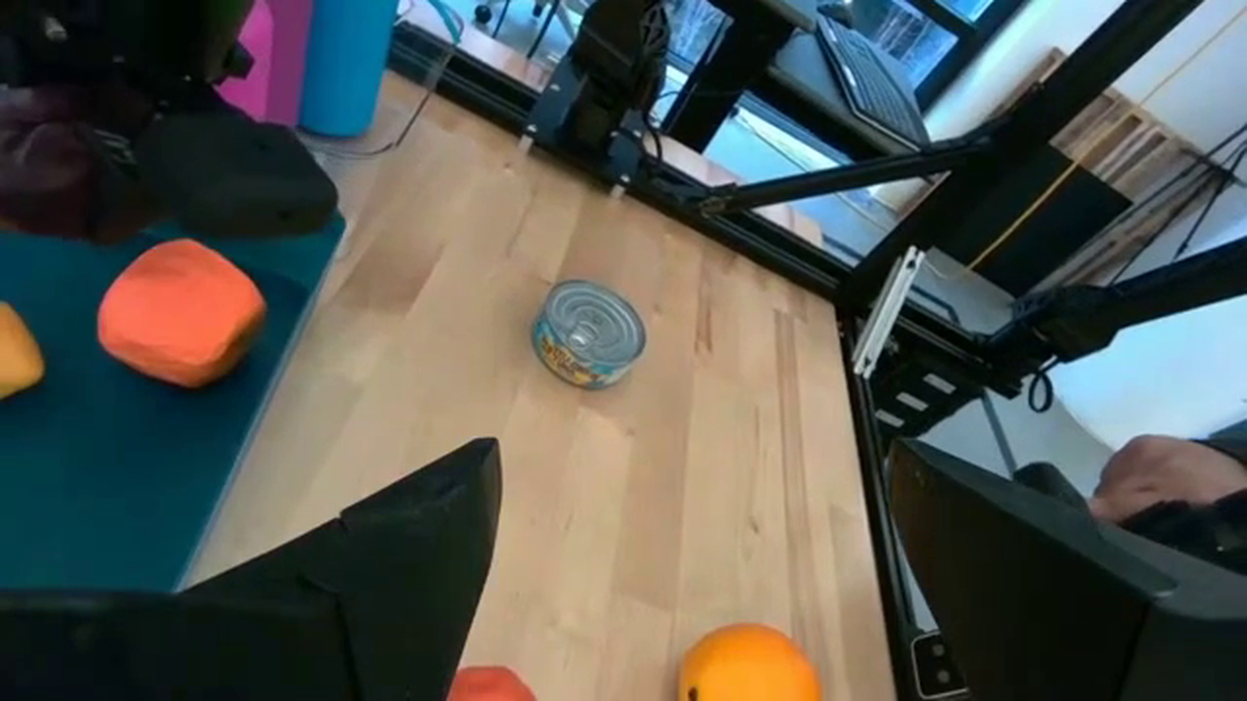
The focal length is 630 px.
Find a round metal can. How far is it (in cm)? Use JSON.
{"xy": [587, 330], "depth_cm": 48.2}
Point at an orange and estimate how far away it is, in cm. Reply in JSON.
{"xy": [747, 664], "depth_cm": 34.0}
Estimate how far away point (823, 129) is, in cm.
120.8
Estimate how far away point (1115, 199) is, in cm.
330.8
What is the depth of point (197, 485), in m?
0.304
